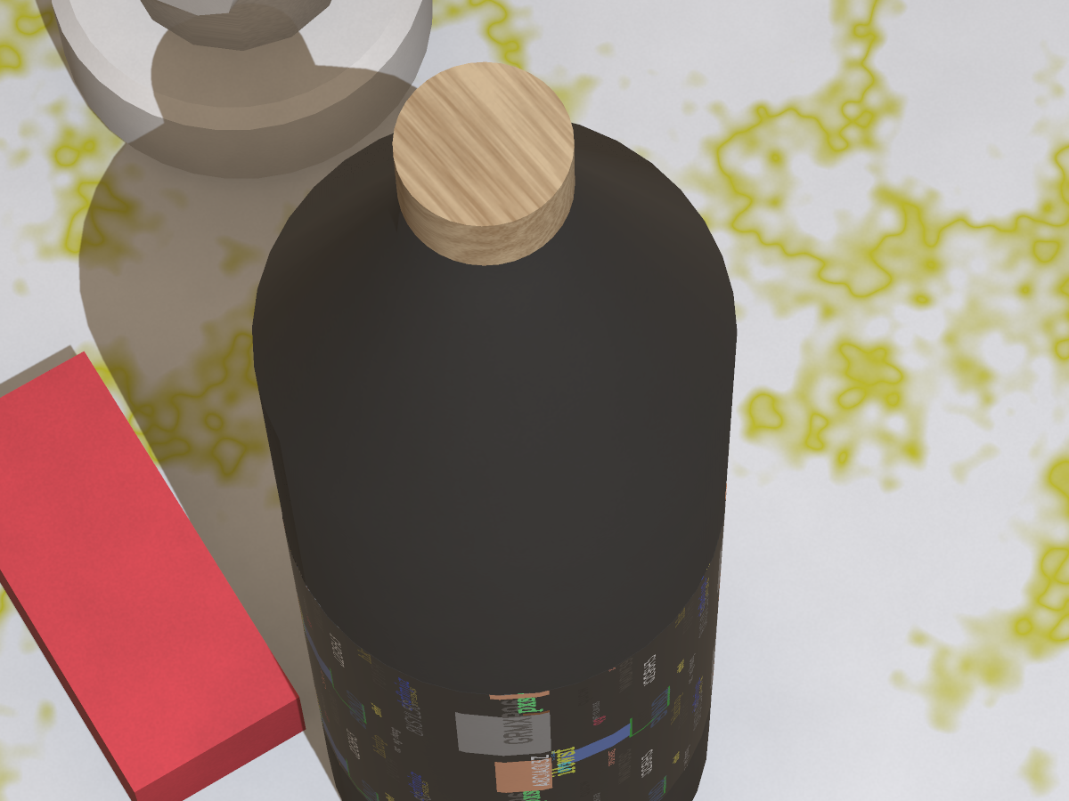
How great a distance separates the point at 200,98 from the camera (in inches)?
41.01

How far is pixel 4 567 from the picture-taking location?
1010mm

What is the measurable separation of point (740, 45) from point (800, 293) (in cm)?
6.7

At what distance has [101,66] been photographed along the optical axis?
104.7cm

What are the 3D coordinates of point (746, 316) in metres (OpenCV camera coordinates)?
(0.051, -0.020, 1.057)

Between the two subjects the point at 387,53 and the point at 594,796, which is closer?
the point at 594,796

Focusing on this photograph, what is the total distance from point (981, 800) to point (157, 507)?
0.655ft

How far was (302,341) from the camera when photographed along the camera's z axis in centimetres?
78.5

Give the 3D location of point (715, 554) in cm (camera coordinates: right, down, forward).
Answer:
(3.6, 3.0, 87.4)

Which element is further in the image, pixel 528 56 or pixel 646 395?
pixel 528 56

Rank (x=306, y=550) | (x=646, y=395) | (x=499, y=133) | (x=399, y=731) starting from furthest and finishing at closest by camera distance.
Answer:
(x=399, y=731)
(x=306, y=550)
(x=646, y=395)
(x=499, y=133)

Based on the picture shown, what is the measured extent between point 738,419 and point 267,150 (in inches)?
5.07

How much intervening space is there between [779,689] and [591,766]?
0.118 meters

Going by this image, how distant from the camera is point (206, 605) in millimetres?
1006

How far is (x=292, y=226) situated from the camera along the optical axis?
2.644 ft

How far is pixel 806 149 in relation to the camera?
3.521 feet

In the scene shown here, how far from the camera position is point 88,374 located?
1028 millimetres
